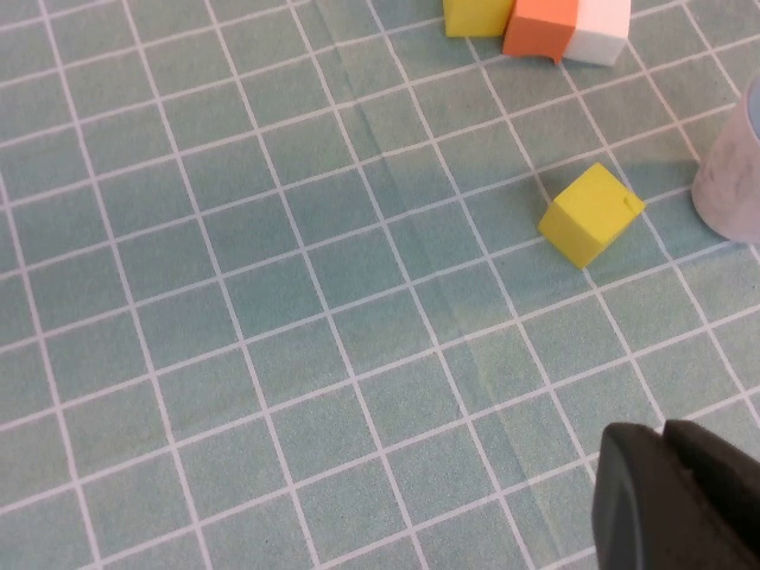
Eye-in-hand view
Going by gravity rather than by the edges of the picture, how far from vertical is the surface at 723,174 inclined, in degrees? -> 2°
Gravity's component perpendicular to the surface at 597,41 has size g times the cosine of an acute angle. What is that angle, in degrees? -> 90°
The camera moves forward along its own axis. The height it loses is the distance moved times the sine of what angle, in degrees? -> 68°
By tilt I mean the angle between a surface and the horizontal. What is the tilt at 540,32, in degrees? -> 88°
